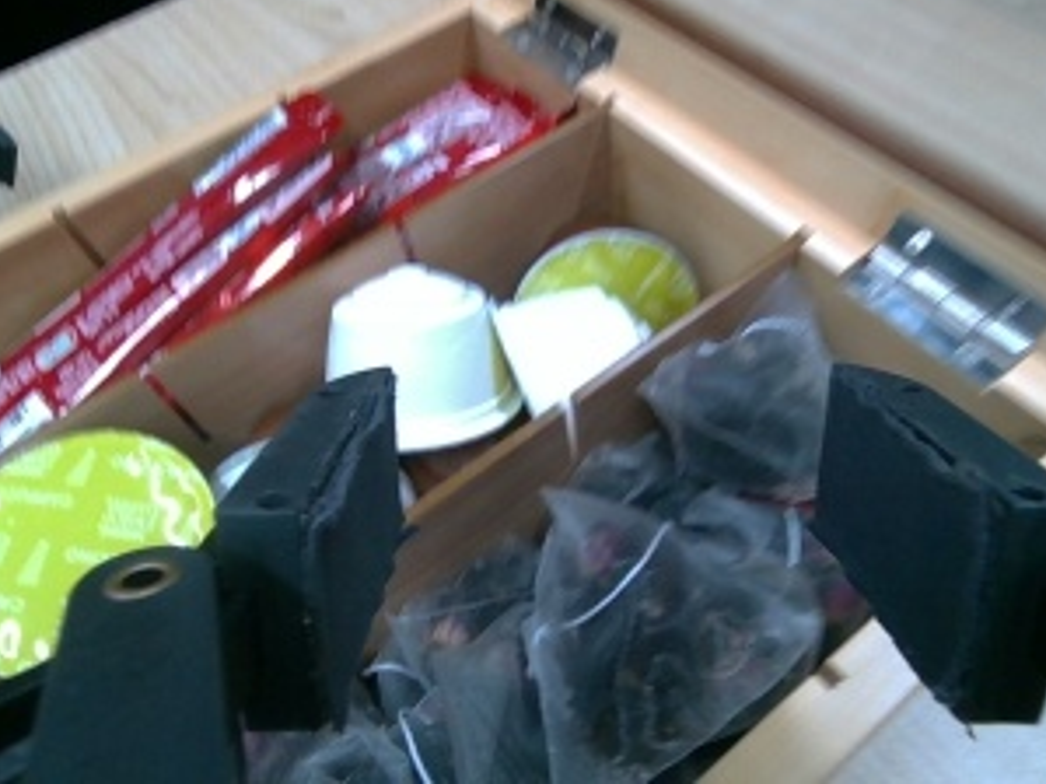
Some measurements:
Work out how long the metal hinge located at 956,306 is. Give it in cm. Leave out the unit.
3.6
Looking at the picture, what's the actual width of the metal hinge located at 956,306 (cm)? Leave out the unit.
2.0
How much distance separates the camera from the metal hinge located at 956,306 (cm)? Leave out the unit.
16.2
